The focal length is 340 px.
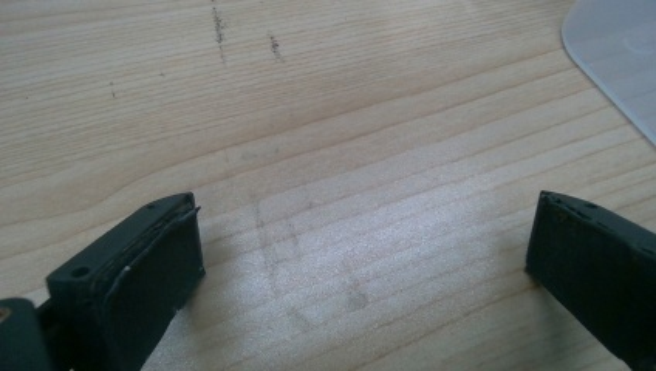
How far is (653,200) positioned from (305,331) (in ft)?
0.38

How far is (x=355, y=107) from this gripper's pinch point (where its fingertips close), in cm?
3.7

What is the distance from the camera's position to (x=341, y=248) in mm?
100

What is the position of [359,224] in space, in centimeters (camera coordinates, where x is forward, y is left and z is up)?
(10.3, -1.0, -1.2)

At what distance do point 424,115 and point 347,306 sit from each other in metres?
0.07

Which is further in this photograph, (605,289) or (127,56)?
(127,56)

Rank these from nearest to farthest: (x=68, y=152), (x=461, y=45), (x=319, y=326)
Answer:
(x=319, y=326)
(x=68, y=152)
(x=461, y=45)

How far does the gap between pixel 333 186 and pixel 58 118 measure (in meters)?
0.10

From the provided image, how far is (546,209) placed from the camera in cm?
8.0

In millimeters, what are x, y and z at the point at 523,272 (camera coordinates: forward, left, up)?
(97, -57, -25)

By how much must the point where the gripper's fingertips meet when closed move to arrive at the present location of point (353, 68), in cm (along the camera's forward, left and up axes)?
(1.7, 0.0, 5.3)

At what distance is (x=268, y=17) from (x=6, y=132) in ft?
0.35

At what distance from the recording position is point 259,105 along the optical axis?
12.3 cm

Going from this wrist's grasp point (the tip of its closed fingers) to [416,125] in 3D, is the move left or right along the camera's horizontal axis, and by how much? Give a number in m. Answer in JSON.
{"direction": "right", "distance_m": 0.022}

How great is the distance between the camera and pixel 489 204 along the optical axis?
0.11 metres

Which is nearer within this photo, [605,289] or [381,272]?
[605,289]

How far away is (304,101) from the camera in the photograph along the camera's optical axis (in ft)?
0.41

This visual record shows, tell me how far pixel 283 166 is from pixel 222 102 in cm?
3.6

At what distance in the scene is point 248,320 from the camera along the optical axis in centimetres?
9.2

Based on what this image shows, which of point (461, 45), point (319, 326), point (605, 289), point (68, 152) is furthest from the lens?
point (461, 45)

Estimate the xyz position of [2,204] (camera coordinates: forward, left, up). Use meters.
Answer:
(0.106, 0.104, -0.006)

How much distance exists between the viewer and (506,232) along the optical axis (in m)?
0.10

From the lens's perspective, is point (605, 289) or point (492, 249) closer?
point (605, 289)

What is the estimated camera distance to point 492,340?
3.51 inches

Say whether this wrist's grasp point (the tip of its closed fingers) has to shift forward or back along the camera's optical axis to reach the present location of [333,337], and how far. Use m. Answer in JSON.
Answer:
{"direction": "back", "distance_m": 0.024}

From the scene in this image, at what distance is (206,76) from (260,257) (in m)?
0.07

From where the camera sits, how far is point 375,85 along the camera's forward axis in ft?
0.42
